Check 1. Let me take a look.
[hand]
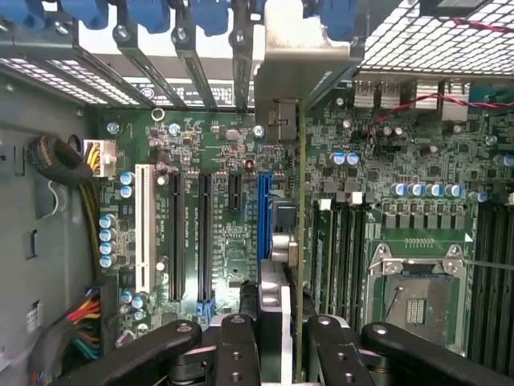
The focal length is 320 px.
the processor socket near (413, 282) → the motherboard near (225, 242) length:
141 millimetres.
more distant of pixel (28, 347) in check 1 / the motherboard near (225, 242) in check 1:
The motherboard near (225, 242) in check 1.
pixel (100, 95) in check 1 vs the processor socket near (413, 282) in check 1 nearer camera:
Pixel (100, 95) in check 1.
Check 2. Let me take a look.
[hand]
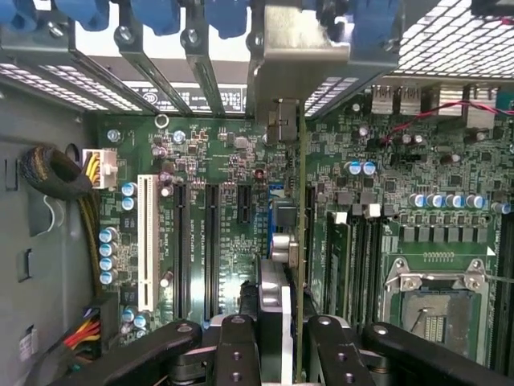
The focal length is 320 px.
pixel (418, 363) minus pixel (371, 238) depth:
-125 millimetres.
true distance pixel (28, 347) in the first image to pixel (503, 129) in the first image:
332 millimetres.
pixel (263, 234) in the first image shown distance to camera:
218 millimetres.
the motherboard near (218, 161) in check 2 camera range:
207 millimetres.
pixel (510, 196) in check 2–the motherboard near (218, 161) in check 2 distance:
203 millimetres.
